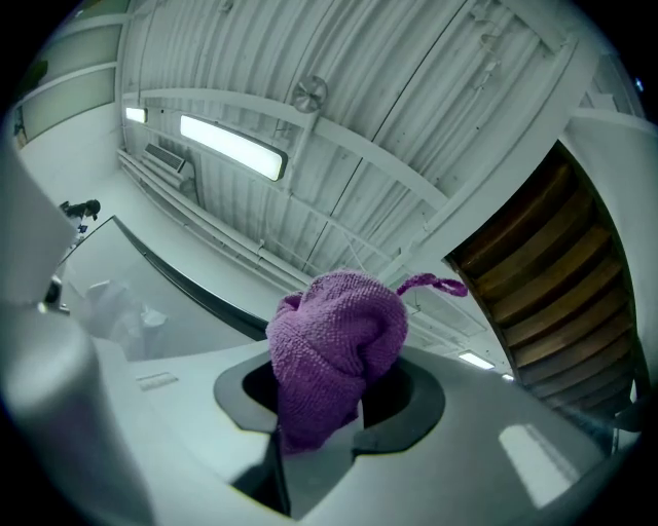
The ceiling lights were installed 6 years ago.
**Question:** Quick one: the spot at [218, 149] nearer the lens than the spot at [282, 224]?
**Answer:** yes

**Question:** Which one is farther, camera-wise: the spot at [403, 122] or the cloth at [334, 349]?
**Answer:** the spot at [403, 122]

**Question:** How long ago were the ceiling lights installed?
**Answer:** They were installed 6 years ago.

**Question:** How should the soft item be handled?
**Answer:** Grip a bunched fold of it firmly, and keep its loop from snagging on anything.

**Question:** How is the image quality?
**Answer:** The view has strong fisheye distortion with dark corners, but the middle is reasonably clear.

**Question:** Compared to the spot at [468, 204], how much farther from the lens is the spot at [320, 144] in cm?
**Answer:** around 28.5 cm

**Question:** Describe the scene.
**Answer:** A wide fisheye view looks up past a gripper towards a white corrugated ceiling with beams and lit light fixtures. A bunched-up purple textured item with a small loop sits between the dark gripper parts. A brown slatted surface is visible on the right.

